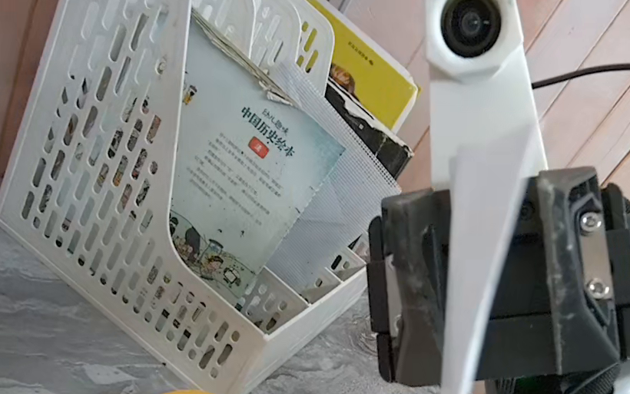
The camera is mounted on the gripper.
How much further from the lens than the spot at pixel [546, 339] is the spot at pixel [237, 222]?
Answer:
~31.0 centimeters
In terms of distance to the camera, which is greater: the spot at pixel [152, 220] or the spot at pixel [406, 321]?
Answer:
the spot at pixel [152, 220]
I want to know how far the spot at pixel [597, 54] is from the camera.
Answer:
~62.7 centimeters
Tell me if the spot at pixel [211, 331] is beyond 30 centimeters from the camera. Answer yes or no.
Answer:
yes
Measure the straight-line distance from the spot at pixel [152, 220] to the spot at pixel [406, 321].
Answer:
~31.0 centimeters
What's the camera's distance to the spot at pixel [78, 197]?
Answer:
~49.2 centimeters
